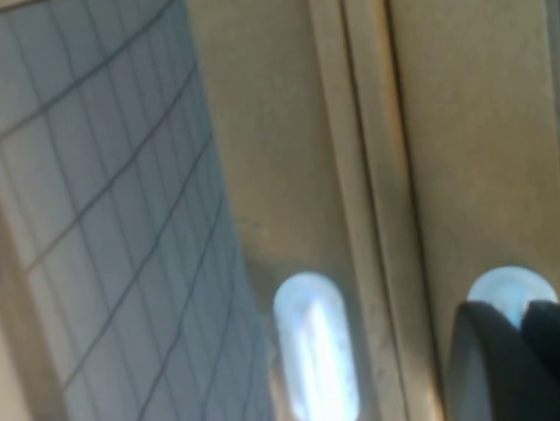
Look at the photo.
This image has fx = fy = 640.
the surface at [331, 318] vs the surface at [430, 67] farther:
the surface at [331, 318]
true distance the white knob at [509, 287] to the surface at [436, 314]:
0.7 in
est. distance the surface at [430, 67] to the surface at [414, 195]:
1.0 in
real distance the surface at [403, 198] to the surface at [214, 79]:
1.8 in
